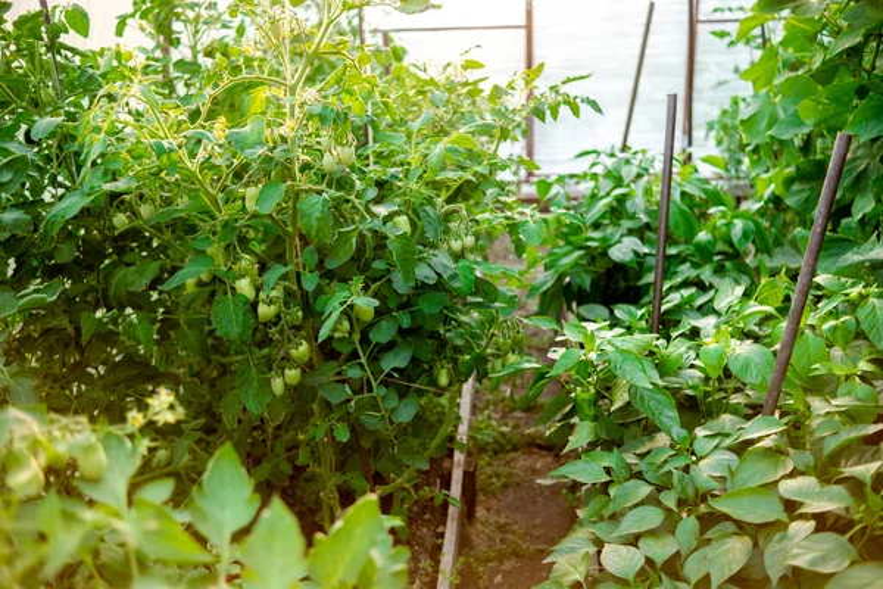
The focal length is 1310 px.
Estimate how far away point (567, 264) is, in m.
3.792
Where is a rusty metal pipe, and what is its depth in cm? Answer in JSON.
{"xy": [807, 268], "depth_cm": 271.4}
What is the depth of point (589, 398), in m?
2.900
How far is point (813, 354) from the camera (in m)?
2.808
